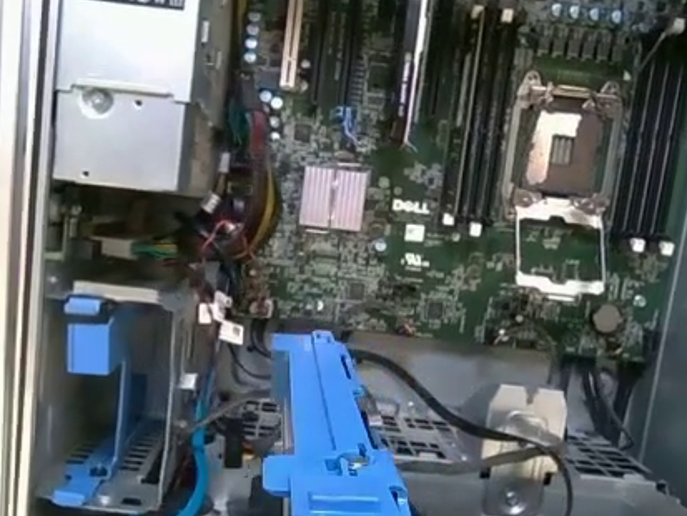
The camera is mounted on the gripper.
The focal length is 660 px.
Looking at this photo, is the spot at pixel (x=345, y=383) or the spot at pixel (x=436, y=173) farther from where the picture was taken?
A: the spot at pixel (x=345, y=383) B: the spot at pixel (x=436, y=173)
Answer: B
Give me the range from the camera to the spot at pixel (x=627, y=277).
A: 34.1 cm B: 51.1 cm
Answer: B
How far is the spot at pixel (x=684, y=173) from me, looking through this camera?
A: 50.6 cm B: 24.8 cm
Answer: A
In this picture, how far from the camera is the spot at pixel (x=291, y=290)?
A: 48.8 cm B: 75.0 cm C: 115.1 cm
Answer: A
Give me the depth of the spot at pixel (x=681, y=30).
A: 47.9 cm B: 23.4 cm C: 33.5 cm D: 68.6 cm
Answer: A
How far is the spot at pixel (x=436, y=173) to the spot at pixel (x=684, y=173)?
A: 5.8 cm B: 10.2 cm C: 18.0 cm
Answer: C
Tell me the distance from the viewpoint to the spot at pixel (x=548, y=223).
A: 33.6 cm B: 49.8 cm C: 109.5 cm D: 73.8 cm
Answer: B
